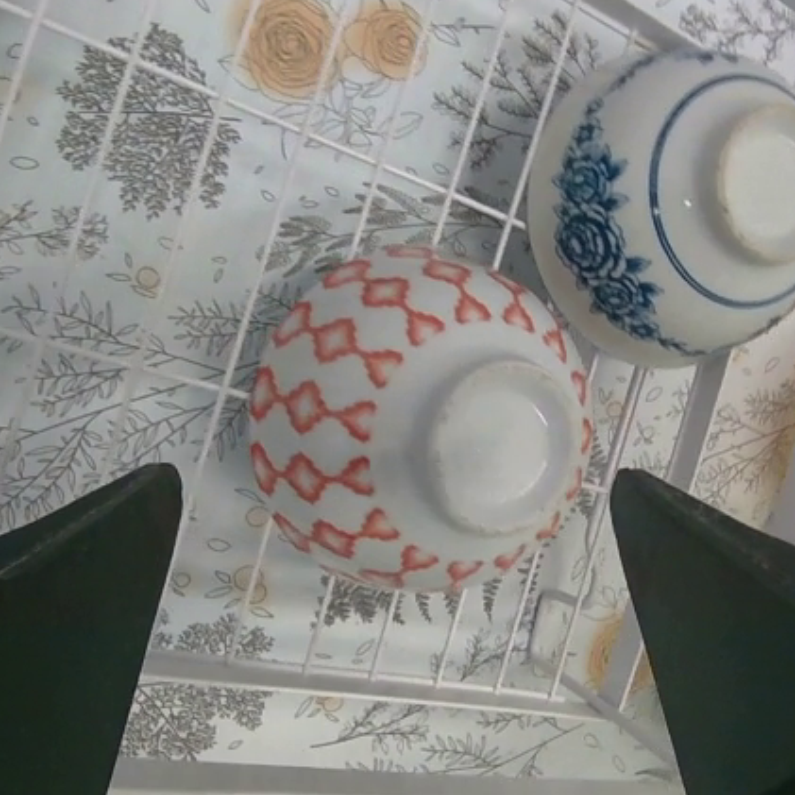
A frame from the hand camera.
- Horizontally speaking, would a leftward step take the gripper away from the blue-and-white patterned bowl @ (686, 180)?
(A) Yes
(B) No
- A
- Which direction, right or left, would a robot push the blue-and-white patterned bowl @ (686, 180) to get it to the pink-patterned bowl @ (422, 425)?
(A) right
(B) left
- B
